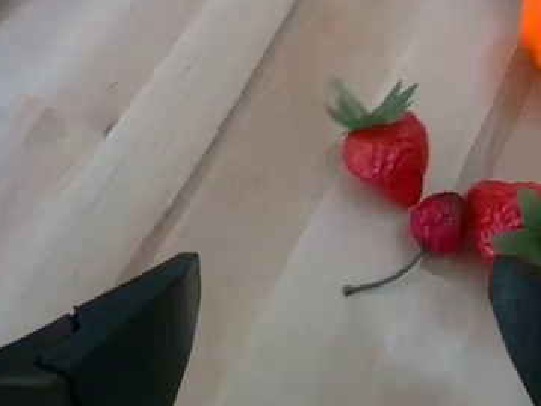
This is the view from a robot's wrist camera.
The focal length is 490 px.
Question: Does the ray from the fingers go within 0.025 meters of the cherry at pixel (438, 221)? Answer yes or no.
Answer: No.

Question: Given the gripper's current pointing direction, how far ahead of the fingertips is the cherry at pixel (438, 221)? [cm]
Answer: Approximately 6.1 centimeters.

